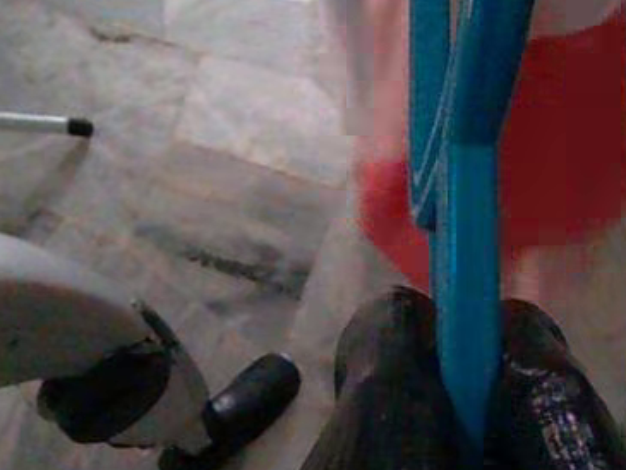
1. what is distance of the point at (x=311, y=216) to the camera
88.9 cm
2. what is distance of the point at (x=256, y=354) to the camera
82.8 cm
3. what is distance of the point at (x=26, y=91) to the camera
113.0 cm
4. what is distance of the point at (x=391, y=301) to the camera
8.3 cm
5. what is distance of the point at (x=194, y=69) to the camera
105.8 cm
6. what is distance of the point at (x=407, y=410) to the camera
6.3 cm
